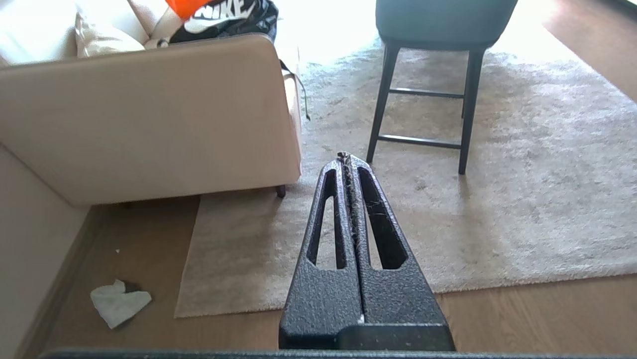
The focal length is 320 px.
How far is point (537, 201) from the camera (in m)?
1.151
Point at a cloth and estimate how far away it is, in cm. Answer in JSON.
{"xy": [120, 302], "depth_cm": 102.0}
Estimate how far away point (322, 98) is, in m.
1.672
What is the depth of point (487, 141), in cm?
136.5
